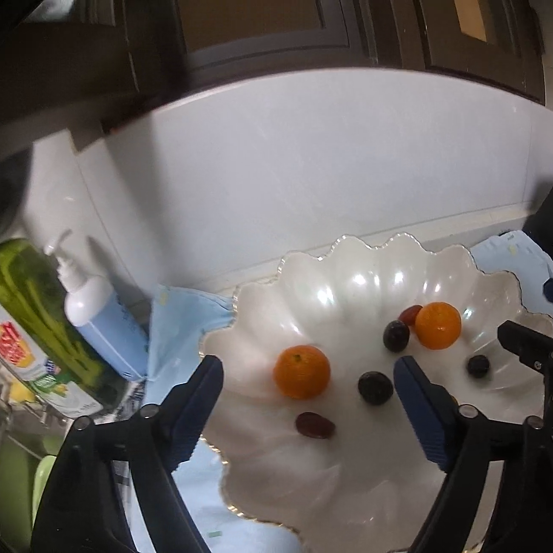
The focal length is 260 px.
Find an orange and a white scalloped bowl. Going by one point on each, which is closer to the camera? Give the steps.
Orange: pixel (303, 367), depth ≈ 19.6 cm
White scalloped bowl: pixel (362, 490), depth ≈ 13.8 cm
Compare the depths: 13.8 < 19.6
Answer: white scalloped bowl
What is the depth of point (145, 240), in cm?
22.6
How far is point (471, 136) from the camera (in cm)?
23.7
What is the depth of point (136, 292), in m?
0.26
